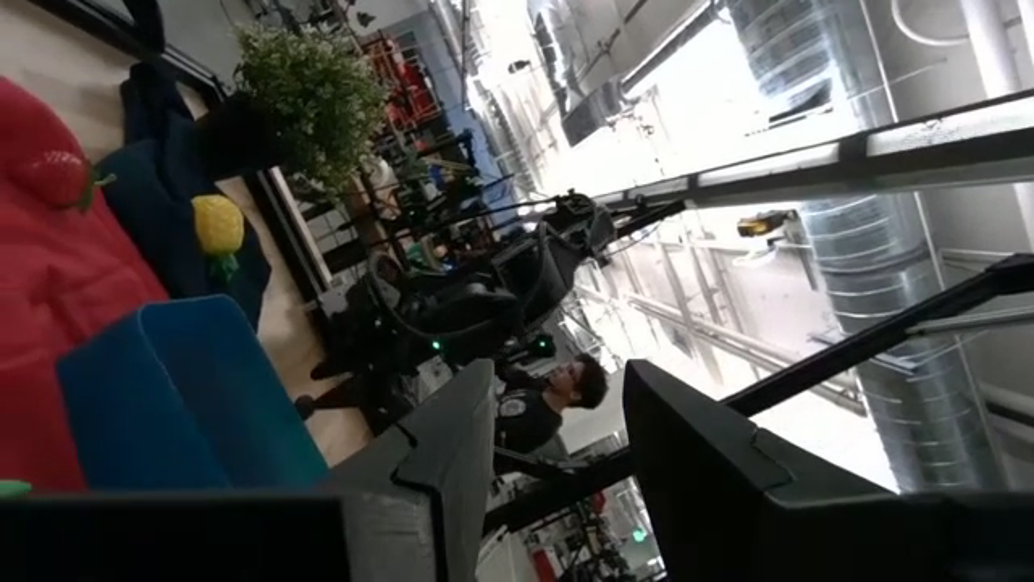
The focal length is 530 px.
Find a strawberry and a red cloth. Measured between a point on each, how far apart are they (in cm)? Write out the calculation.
Strawberry: pixel (55, 175), depth ≈ 32.3 cm
Red cloth: pixel (76, 277), depth ≈ 32.1 cm
Offset across the image ≈ 6.5 cm
Depth offset = 32.3 - 32.1 = 0.2 cm
Distance = √(offset across the image² + depth offset²) = √(6.5² + 0.2²) = 6.5 cm
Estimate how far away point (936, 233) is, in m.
2.451
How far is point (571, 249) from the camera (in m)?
0.606
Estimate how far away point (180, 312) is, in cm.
32.0
